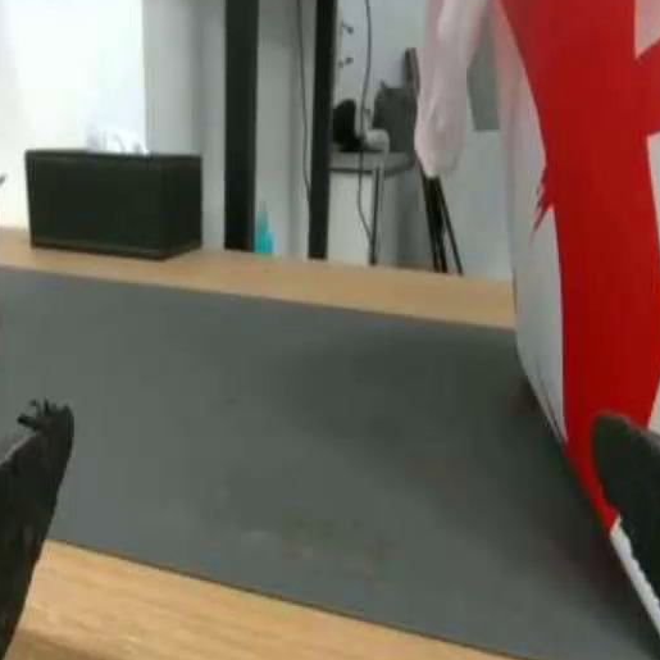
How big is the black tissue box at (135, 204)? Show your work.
True size: about 22.6 cm
Edge pixels: (29, 200), (200, 208)
Apparent size = sqrt((200 - 29)^2 + (208 - 200)^2) = 171 px
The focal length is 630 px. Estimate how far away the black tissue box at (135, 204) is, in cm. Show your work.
Depth = focal length * true size / apparent size = 630 * 22.6 / 171 = 83.3 cm
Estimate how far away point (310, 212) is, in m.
1.549
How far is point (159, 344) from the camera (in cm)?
51.0
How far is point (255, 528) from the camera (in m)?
0.292
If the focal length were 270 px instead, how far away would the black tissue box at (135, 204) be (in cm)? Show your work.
Depth = focal length * true size / apparent size = 270 * 22.6 / 171 = 35.7 cm
